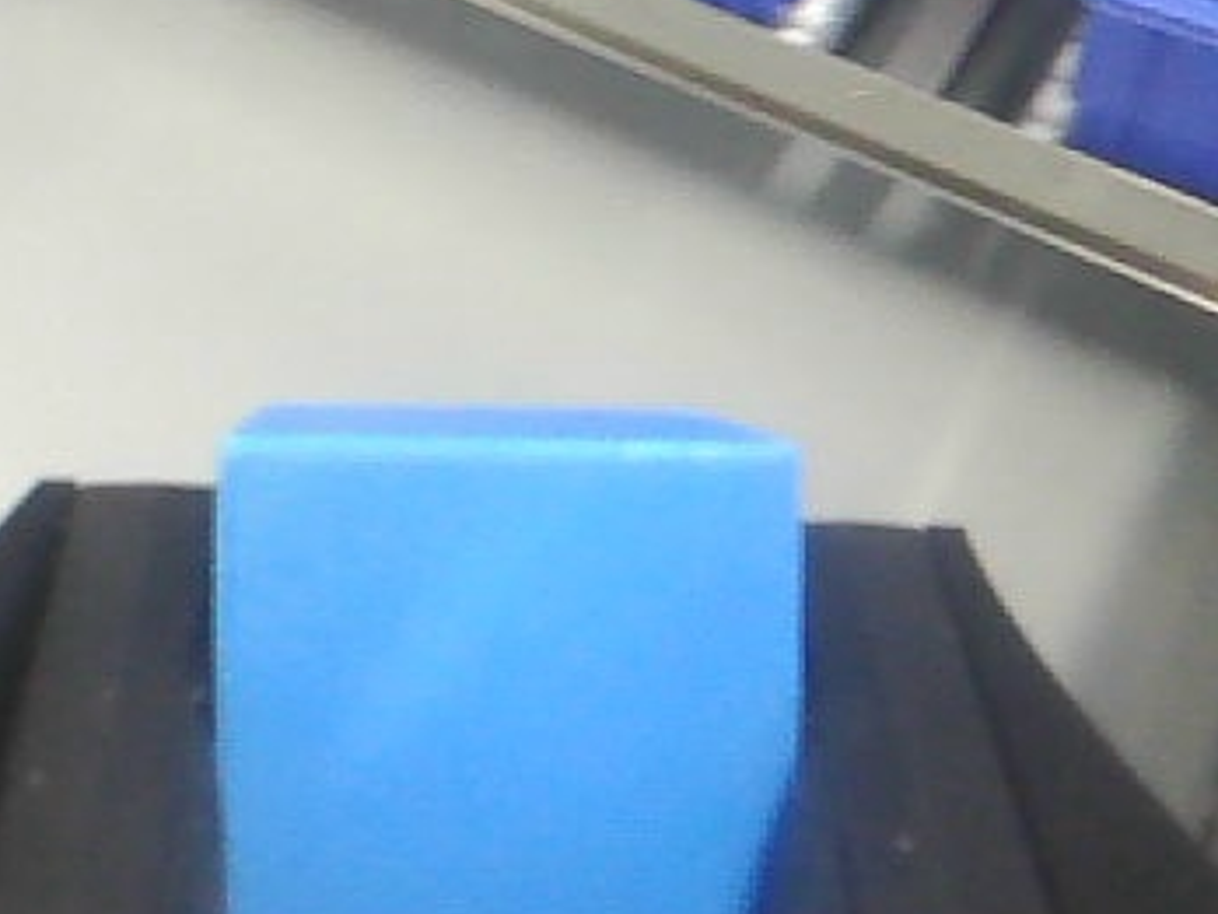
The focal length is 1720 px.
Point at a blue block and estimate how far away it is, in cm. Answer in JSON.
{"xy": [505, 632], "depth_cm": 10.9}
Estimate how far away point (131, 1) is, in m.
1.50
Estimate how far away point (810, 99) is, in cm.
121.4
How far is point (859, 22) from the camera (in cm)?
126.2
